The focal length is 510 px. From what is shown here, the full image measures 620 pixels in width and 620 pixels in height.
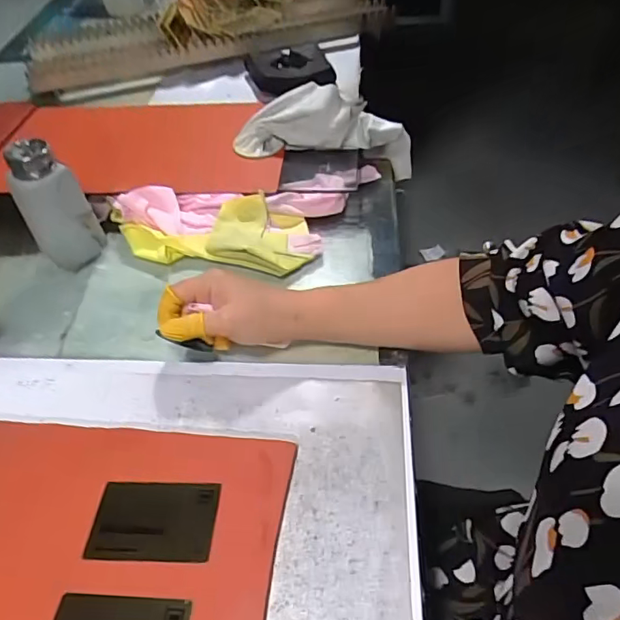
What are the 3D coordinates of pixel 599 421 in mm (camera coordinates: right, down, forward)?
(129, 50, 226)

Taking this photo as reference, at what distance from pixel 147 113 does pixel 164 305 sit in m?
0.457

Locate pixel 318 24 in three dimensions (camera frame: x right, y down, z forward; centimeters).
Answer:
(1.3, -45.0, 80.6)

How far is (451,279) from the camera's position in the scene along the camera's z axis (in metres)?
0.415

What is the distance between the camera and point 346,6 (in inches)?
31.78

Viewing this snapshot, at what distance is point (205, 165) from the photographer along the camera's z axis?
87.6cm

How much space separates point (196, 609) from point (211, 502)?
0.067 m

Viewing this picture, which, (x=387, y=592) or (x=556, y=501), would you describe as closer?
(x=556, y=501)

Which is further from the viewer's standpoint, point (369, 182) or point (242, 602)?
point (369, 182)

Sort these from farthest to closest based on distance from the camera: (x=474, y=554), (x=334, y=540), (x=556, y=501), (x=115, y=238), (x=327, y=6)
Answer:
(x=327, y=6)
(x=115, y=238)
(x=474, y=554)
(x=334, y=540)
(x=556, y=501)

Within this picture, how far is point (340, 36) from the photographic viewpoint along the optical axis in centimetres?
83.0

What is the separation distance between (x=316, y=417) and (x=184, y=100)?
551 millimetres

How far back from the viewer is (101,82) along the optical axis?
2.589 ft

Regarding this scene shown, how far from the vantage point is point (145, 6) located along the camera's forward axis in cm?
110.5

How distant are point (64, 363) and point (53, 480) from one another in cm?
12.0

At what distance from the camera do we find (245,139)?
636 mm

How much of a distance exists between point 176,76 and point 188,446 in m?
0.627

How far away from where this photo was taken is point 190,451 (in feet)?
1.268

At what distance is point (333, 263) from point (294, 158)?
17.5 cm

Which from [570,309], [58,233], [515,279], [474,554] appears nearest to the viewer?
[570,309]

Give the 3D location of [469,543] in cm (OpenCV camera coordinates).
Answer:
(14.5, 21.2, 46.0)

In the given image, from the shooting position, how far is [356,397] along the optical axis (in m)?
0.417

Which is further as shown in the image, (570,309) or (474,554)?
(474,554)
